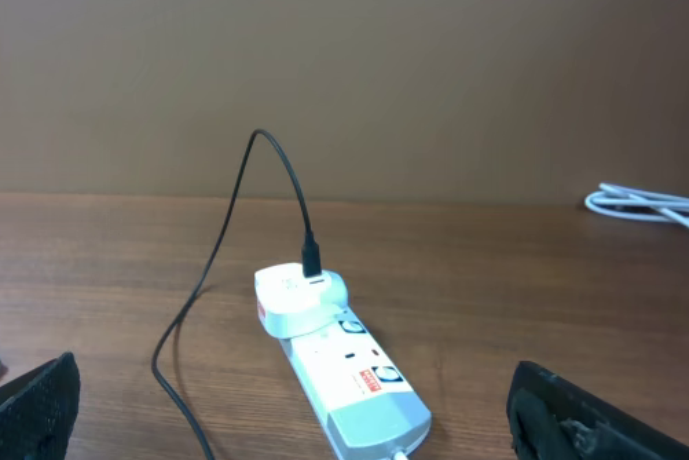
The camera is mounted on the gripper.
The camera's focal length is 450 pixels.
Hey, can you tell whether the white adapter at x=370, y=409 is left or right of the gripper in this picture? right
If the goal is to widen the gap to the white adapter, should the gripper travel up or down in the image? up
